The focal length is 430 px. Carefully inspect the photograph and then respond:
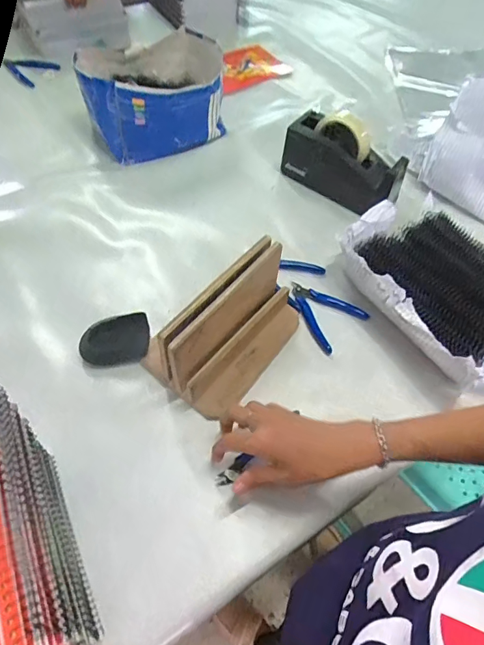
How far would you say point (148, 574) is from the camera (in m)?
0.453

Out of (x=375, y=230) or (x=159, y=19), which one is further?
(x=159, y=19)

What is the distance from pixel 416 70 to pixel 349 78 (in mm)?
263

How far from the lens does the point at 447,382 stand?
564mm

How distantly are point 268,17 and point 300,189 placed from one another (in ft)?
1.955

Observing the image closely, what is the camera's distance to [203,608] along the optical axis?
439mm

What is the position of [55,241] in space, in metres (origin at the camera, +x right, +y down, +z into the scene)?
(-0.280, -0.122, 0.651)

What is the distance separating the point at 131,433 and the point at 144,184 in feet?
1.370

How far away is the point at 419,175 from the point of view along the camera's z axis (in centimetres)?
74.2

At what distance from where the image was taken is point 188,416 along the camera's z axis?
532 millimetres

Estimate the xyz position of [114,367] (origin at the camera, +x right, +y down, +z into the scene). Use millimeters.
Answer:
(-163, 58, 553)

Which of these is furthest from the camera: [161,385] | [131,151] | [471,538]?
[131,151]

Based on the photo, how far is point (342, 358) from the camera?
58.5cm

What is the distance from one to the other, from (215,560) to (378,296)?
368 mm

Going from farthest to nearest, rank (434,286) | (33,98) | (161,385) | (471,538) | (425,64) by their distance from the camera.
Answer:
(425,64) → (33,98) → (434,286) → (161,385) → (471,538)

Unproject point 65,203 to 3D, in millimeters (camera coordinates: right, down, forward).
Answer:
(-277, -186, 678)

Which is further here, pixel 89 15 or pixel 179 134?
pixel 89 15

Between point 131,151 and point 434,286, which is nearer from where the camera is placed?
point 434,286

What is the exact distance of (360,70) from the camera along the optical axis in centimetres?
97.6

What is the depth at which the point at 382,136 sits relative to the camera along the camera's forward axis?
81.4 centimetres

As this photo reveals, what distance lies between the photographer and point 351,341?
597 millimetres

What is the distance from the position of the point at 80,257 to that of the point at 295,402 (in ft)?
1.249

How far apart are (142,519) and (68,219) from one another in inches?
17.87
